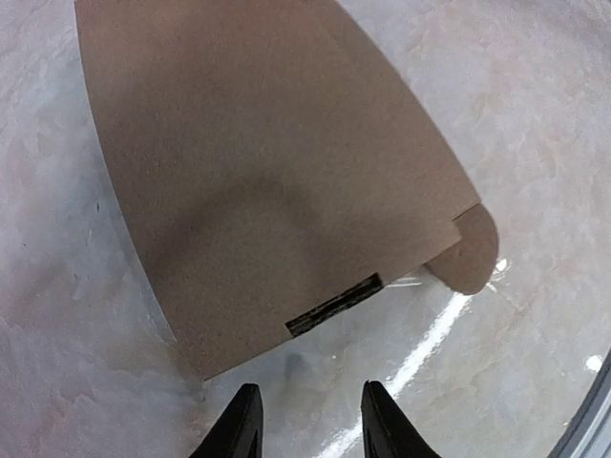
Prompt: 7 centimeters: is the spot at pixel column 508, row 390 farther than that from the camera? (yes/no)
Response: Yes

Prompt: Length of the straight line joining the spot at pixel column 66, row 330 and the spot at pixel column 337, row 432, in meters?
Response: 0.142

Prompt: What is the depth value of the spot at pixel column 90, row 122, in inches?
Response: 6.1

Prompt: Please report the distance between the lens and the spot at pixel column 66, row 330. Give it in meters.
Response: 0.135

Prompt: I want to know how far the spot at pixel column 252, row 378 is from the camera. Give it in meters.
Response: 0.138

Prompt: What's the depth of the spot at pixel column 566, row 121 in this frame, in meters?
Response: 0.176

